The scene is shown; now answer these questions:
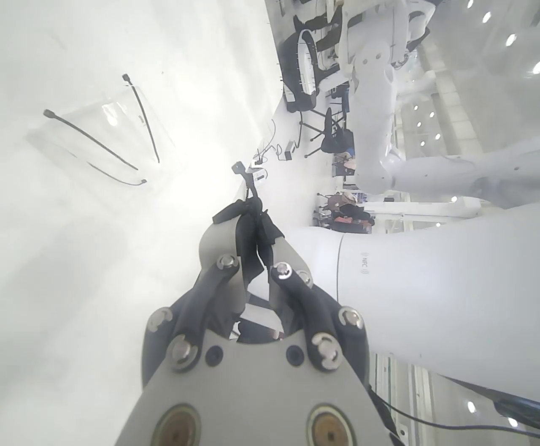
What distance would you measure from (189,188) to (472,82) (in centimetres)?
627.9

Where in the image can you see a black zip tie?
(248,186)

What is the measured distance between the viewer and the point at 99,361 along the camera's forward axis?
206mm

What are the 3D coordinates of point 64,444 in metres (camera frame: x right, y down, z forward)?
(-0.192, 0.219, 0.185)

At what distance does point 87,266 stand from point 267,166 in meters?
1.904

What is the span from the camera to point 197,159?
0.313 m

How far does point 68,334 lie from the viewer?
182 mm

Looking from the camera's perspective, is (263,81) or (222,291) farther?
(263,81)

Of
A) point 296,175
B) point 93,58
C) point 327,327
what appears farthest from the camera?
point 296,175

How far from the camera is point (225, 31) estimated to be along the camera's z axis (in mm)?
359

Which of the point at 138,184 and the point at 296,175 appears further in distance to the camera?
the point at 296,175

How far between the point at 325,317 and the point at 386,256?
0.977 ft

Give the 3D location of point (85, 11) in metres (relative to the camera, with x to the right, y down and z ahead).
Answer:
(-0.169, -0.204, 0.182)

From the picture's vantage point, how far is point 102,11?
0.637 feet

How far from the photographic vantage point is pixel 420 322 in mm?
255

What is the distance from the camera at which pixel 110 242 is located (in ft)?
0.687

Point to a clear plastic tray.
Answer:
[63,139]

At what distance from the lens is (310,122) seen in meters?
3.027

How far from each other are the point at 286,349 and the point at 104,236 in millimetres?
229
